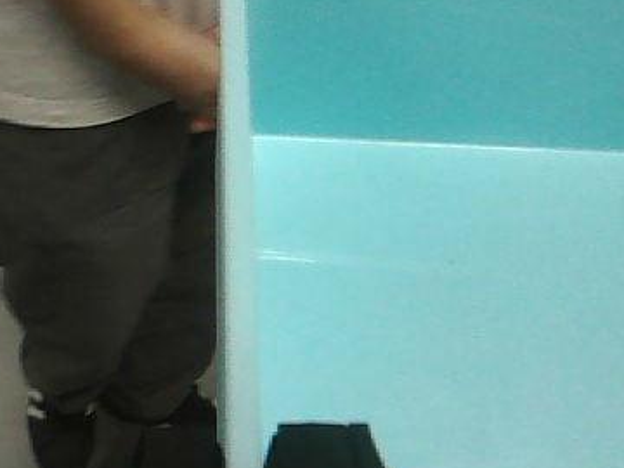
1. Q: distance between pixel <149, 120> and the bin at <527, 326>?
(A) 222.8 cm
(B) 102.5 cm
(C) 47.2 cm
C
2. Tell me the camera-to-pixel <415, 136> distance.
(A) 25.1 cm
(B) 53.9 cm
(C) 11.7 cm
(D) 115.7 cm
A
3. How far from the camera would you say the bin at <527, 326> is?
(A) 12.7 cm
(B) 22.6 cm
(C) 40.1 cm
B
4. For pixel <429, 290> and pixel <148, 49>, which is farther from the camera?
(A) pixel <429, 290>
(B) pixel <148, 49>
B
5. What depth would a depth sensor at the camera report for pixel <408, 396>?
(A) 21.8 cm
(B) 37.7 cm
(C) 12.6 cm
A
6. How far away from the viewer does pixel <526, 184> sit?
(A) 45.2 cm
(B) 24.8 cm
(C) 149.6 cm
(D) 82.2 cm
B
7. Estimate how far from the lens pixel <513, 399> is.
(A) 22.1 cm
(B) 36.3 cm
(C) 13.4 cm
A
